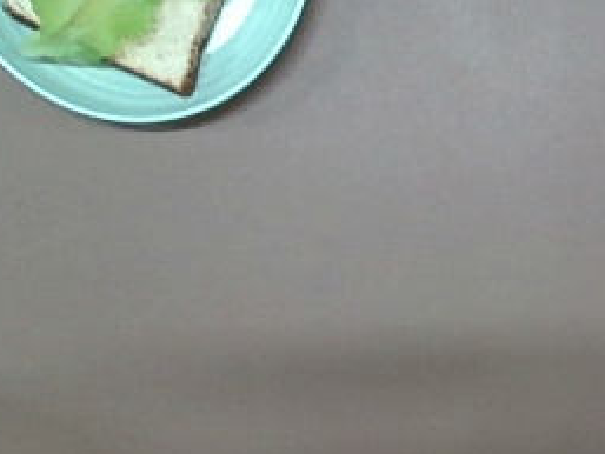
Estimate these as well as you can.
distance from camera to the point at (182, 448)	57.3 centimetres
distance camera to the point at (533, 245)	53.1 centimetres
the point at (177, 24) depth estimate	53.5 centimetres
d(the point at (5, 128), the point at (533, 245))	31.1 centimetres
range to the point at (248, 349)	56.2 centimetres
the point at (455, 175) depth (from camera)	53.6 centimetres
